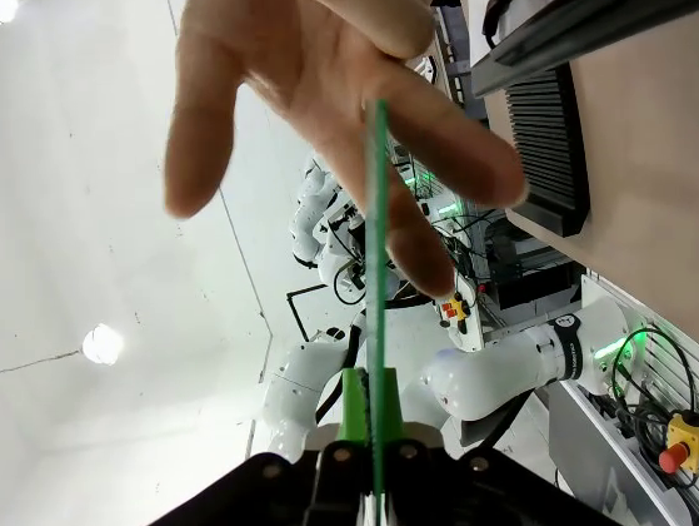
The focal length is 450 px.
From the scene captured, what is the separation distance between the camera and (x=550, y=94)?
20.75 inches

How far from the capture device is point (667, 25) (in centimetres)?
29.6

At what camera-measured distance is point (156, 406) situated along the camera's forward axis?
464.5cm

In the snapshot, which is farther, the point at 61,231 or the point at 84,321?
the point at 84,321

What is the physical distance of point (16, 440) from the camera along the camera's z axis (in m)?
3.95

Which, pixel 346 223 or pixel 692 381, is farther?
pixel 346 223

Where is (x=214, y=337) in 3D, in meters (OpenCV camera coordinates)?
(-1.767, 0.968, 5.656)

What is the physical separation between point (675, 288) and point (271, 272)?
16.880 feet

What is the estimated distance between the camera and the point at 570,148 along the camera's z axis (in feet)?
1.73

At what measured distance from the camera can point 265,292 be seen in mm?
5484

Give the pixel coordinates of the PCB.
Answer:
(380, 272)

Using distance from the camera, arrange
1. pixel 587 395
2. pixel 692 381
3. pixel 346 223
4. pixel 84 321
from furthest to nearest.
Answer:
1. pixel 84 321
2. pixel 587 395
3. pixel 346 223
4. pixel 692 381

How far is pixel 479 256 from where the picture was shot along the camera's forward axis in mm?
1884

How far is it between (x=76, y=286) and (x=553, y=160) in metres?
5.93

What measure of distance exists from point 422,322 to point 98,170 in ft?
13.81

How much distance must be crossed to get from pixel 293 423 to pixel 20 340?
5968 millimetres

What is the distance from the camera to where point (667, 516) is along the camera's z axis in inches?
22.31

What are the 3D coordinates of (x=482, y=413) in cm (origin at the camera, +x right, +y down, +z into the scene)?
(23.3, 26.5, 73.8)
